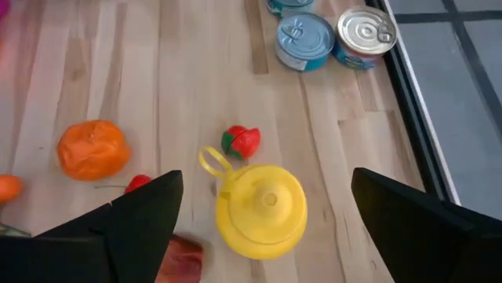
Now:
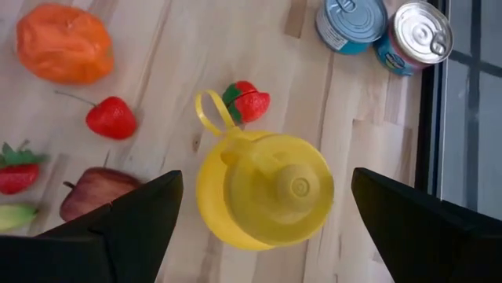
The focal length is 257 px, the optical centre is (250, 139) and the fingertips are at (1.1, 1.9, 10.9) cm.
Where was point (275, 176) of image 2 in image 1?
[253, 198]
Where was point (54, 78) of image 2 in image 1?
[91, 177]
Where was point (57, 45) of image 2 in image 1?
[87, 153]
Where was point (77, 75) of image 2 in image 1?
[106, 169]
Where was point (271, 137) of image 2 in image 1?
[247, 171]
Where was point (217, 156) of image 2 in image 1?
[220, 196]
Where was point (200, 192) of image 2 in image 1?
[221, 226]
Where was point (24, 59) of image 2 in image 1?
[68, 172]
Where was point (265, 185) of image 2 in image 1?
[251, 206]
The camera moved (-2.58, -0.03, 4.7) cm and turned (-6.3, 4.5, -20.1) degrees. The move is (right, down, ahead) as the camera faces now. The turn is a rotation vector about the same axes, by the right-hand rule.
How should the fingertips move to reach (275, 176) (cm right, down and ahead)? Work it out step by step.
Match in image 1: (253, 198)
Lens distortion: small
With the camera's turn undone = (253, 198) rotated by (6.3, -4.5, 20.1) degrees = (218, 164)
Parallax in x = 218 − 275 = -57 px
Pixels from centre = 218 − 250 = -32 px
Depth = (focal length × move right − pixels from centre × move ahead) ÷ parallax = (257 × (-2.58) − (-32) × 4.7) ÷ (-57) = (-663.06 − (-150.4)) ÷ (-57) = -512.66 ÷ (-57) = 9.0 cm
Right of the camera = (x − centre x) × depth ÷ focal length = (275 − 250) × 9.0 ÷ 257 = 0.9 cm
Down from the camera = (y − centre y) × depth ÷ focal length = (176 − 139) × 9.0 ÷ 257 = 1.3 cm
Offset = (right, down, depth) − fingertips = (0.9, 1.3, 9.0) − (1.1, 1.9, 10.9) = (-0.2, -0.6, -1.9) cm
Would the fingertips close on that exact spot? maybe
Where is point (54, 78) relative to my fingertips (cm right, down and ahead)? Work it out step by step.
Match in image 1: (91, 177)
Lens distortion: small
With the camera's turn undone = (91, 177) rotated by (6.3, -4.5, 20.1) degrees = (63, 87)
Parallax in x = 63 − 54 = 9 px, too small to triangulate
Depth ≈ 23.2 cm
Right of the camera ≈ -17.9 cm
Down from the camera ≈ -5.6 cm
Offset = (right, down, depth) − fingertips = (-17.9, -5.6, 23.2) − (1.1, 1.9, 10.9) = (-19.0, -7.5, 12.3) cm
Would the fingertips close on that exact spot? no
